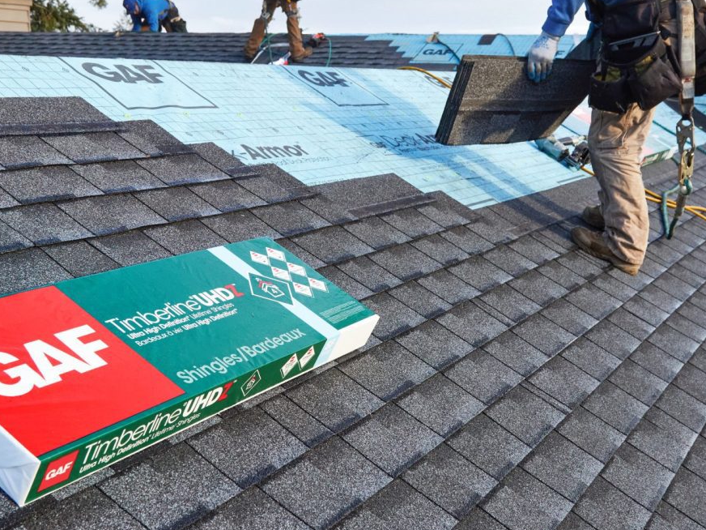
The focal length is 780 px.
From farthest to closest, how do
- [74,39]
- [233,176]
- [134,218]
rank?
[74,39]
[233,176]
[134,218]

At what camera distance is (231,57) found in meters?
12.5

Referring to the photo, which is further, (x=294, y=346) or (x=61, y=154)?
(x=61, y=154)

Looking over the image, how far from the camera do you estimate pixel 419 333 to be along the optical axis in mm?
3116

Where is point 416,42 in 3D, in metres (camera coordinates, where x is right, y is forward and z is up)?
(1.11, 13.81, 3.90)

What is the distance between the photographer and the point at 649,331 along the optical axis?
4.09 meters

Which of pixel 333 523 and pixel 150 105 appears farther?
pixel 150 105

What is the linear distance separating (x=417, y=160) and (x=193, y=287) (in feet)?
9.14

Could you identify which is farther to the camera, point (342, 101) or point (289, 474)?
point (342, 101)

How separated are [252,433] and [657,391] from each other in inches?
82.8

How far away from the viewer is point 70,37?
14.4 metres

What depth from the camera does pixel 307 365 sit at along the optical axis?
255 centimetres

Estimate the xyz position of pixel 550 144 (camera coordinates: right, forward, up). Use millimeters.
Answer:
(1606, 6388, 976)

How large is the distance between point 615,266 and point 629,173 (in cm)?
57

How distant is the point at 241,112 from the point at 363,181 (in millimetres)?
910

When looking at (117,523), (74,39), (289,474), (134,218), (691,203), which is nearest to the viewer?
(117,523)

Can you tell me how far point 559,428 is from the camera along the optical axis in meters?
2.90

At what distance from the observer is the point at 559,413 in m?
2.99

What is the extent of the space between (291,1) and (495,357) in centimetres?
820

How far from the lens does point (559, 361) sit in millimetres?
3377

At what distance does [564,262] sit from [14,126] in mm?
2927

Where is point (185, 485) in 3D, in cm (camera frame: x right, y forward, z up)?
(-42, 194, -55)

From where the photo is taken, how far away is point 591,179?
6050 mm
